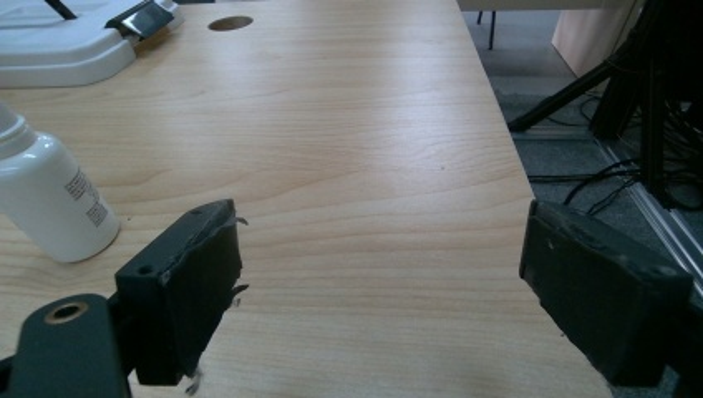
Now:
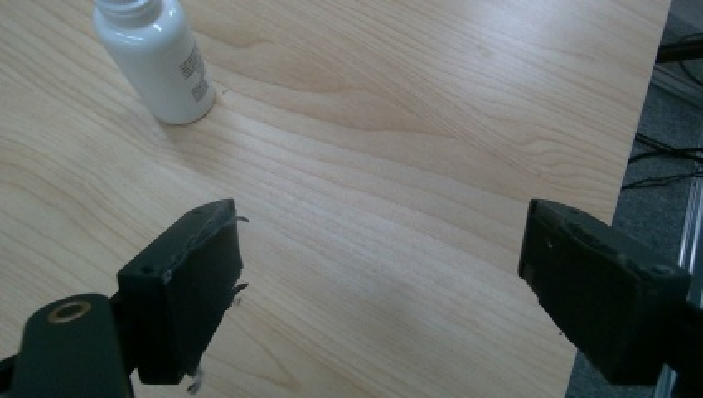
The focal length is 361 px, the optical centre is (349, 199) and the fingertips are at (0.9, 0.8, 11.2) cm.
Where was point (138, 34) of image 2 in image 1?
[9, 163]
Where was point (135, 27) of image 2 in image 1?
[4, 158]
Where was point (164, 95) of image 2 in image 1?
[57, 224]
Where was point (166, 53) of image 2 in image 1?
[45, 174]
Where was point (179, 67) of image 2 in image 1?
[64, 187]
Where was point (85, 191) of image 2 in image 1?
out of view
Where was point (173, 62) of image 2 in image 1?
[55, 182]
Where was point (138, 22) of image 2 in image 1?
[6, 152]
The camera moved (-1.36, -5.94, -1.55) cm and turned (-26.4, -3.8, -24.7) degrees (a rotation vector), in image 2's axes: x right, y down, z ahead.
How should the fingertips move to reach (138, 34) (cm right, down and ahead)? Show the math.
Match in image 1: (9, 163)
Lens distortion: small
Corrected for the turn = (9, 163) rotated by (26.4, 3.8, 24.7) degrees = (59, -194)
Parallax in y = -194 − 34 = -228 px
Pixels from centre = -194 − 199 = -393 px
Depth = (focal length × move down − pixels from centre × move ahead) / parallax = (361 × (-5.94) − (-393) × (-1.55)) / (-228) = (-2144.34 − 609.15) / (-228) = -2753.49 / (-228) = 12.1 cm
Right of the camera = (x − centre x) × depth / focal length = (138 − 349) × 12.1 / 361 = -7.1 cm
Down from the camera = (y − centre y) × depth / focal length = (34 − 199) × 12.1 / 361 = -5.5 cm
Offset = (right, down, depth) − fingertips = (-7.1, -5.5, 12.1) − (0.9, 0.8, 11.2) = (-8.0, -6.3, 0.9) cm
Between the fingers? no
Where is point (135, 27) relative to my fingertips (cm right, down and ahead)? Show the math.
Match in image 1: (4, 158)
Lens distortion: small
Corrected for the turn = (4, 158) rotated by (26.4, 3.8, 24.7) degrees = (53, -204)
Parallax in y = -204 − 27 = -231 px
Pixels from centre = -204 − 199 = -403 px
Depth = (focal length × move down − pixels from centre × move ahead) / parallax = (361 × (-5.94) − (-403) × (-1.55)) / (-231) = (-2144.34 − 624.65) / (-231) = -2768.99 / (-231) = 12.0 cm
Right of the camera ≈ -7.3 cm
Down from the camera ≈ -5.8 cm
Offset = (right, down, depth) − fingertips = (-7.3, -5.8, 12.0) − (0.9, 0.8, 11.2) = (-8.2, -6.6, 0.8) cm
Between the fingers? no
